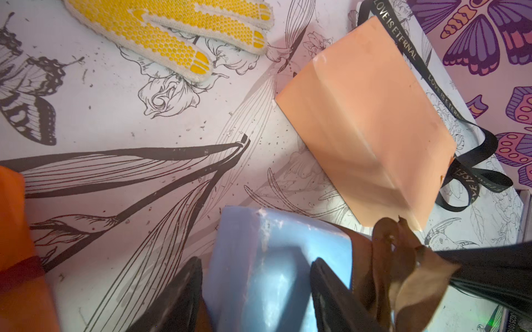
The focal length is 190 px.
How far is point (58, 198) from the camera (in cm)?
12.3
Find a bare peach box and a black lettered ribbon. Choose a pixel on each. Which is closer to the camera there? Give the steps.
Bare peach box: pixel (355, 105), depth ≈ 15.7 cm
Black lettered ribbon: pixel (470, 175), depth ≈ 28.1 cm
Depths: 15.7 < 28.1
Closer to the camera: bare peach box
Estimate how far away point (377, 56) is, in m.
0.18
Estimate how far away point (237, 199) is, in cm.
16.8
